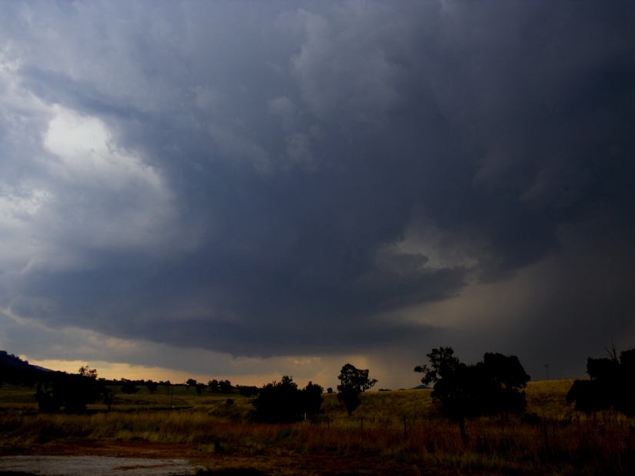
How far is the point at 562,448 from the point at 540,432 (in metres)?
2.12

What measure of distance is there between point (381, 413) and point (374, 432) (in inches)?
1740

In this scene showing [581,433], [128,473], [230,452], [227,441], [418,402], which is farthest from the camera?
[418,402]

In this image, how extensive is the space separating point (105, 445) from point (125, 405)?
57454 mm

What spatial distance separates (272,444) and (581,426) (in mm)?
17178

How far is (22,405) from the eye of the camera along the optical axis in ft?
229

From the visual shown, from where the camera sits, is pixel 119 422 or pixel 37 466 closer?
pixel 37 466

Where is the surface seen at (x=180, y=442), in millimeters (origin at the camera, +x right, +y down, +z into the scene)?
(-9397, 14135, 29653)

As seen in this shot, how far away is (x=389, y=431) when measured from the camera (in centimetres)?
2558

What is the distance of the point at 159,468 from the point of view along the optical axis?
53.0 feet

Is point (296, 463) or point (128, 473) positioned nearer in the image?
point (128, 473)

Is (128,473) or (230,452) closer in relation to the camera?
(128,473)

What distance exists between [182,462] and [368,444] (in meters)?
10.1

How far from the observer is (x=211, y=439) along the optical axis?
29.2 metres

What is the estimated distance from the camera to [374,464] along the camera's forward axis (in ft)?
60.7

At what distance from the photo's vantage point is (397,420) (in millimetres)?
35736

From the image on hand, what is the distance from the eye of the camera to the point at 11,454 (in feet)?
66.8

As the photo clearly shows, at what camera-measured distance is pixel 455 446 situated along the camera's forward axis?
19518 mm

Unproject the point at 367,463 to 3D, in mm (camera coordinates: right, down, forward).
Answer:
(2161, 9867, 18855)

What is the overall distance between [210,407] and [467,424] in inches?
2383

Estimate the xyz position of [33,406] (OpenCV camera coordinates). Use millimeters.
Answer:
(-45937, 27528, 69849)

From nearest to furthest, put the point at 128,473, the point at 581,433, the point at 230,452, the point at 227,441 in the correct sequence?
the point at 128,473, the point at 581,433, the point at 230,452, the point at 227,441

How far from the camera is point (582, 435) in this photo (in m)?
17.4
